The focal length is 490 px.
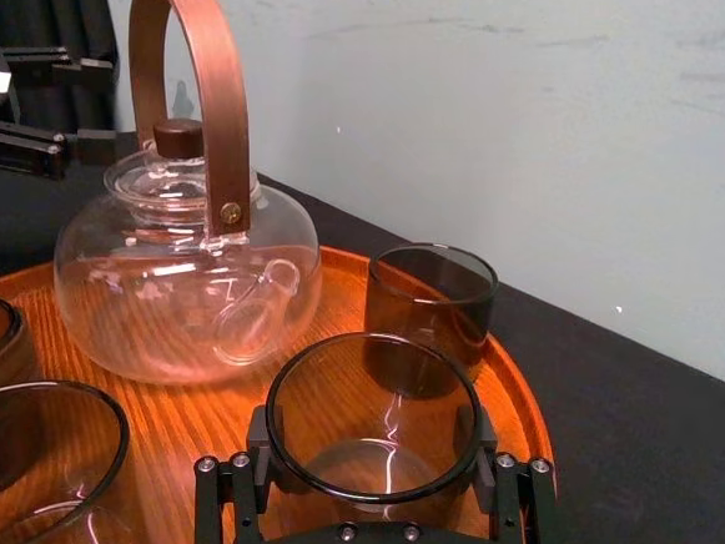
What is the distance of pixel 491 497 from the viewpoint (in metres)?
0.150

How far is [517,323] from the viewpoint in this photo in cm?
34.5

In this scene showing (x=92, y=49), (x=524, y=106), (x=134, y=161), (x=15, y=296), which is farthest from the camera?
(x=92, y=49)

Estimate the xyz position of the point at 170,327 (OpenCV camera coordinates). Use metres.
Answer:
(-0.091, 0.026, 0.230)

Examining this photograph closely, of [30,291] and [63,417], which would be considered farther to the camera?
[30,291]

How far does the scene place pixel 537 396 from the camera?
276 mm

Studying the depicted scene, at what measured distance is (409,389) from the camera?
0.190m

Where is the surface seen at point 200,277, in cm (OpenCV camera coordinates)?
(-7.6, 0.3, 22.8)

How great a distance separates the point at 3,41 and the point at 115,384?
89.5 centimetres

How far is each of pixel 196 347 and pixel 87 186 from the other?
0.393 metres

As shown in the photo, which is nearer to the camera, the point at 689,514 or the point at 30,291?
the point at 689,514

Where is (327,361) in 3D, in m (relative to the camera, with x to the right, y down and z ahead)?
(-0.013, 0.034, 0.185)

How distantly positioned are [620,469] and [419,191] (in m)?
0.280

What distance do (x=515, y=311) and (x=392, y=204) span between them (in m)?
0.171

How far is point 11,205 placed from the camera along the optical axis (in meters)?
0.470

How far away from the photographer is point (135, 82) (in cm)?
28.6

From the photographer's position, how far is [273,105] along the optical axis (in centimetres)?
56.9

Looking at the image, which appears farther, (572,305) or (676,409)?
(572,305)

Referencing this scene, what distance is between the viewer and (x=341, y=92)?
1.588 ft

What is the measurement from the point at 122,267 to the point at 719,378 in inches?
13.81

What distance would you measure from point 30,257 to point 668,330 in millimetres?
464

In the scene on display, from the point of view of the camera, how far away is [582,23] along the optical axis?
1.020 ft

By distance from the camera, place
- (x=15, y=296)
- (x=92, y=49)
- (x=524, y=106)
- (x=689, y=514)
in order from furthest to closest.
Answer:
(x=92, y=49) → (x=524, y=106) → (x=15, y=296) → (x=689, y=514)
